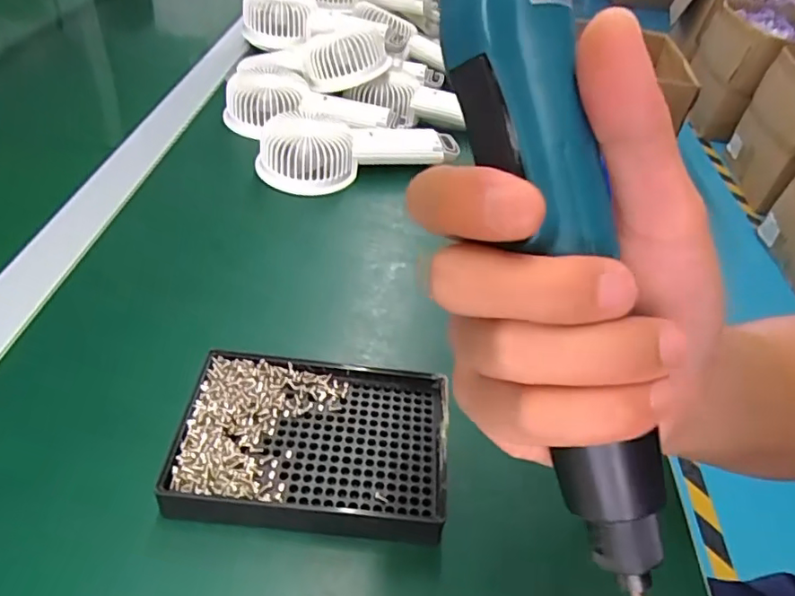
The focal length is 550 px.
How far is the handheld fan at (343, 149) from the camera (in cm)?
50.6
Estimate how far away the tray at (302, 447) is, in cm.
29.7
